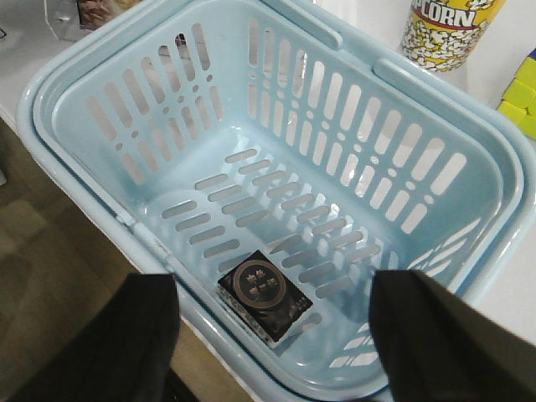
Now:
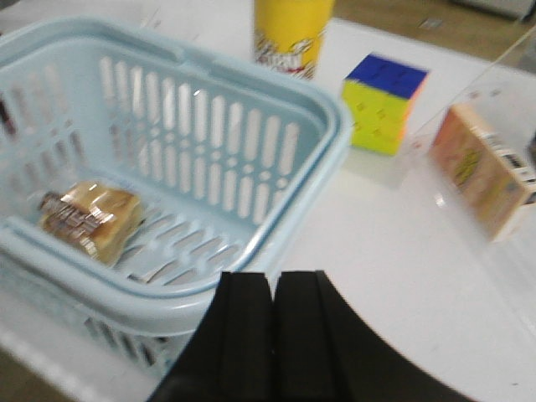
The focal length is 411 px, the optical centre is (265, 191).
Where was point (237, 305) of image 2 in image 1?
on the gripper
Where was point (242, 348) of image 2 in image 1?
on the gripper
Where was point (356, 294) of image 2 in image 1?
hidden
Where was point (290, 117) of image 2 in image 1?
[460, 147]
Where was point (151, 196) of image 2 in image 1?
[278, 157]
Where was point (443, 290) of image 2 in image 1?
out of view
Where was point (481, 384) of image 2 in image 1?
out of view
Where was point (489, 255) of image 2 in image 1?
out of view
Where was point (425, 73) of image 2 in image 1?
out of view
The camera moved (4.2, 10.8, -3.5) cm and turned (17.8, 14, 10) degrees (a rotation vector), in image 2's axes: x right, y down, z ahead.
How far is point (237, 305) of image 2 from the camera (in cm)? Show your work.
Match in image 1: it moves with the camera, so can't triangulate
Estimated depth ≈ 9.5 cm
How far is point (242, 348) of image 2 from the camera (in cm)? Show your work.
Match in image 1: it moves with the camera, so can't triangulate
Estimated depth ≈ 8.0 cm
